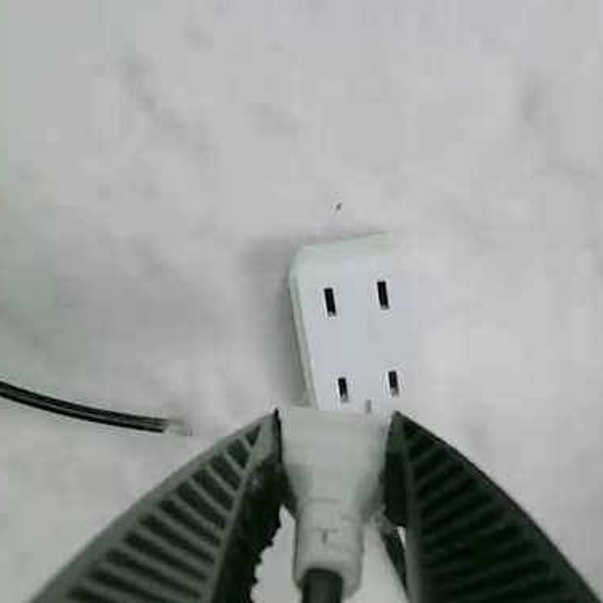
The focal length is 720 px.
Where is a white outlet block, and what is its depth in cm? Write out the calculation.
Pixel: (355, 332)
Endpoints: (297, 333), (410, 315)
Size in the image = √((410 − 297)² + (333 − 315)²) = 114 px
Real size ≈ 2.8 cm
Distance from the camera = focal length × real size ÷ size in the image = 720 × 2.8 ÷ 114 = 17.7 cm
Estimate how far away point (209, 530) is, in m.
0.098
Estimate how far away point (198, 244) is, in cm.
18.5
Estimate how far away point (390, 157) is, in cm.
17.6
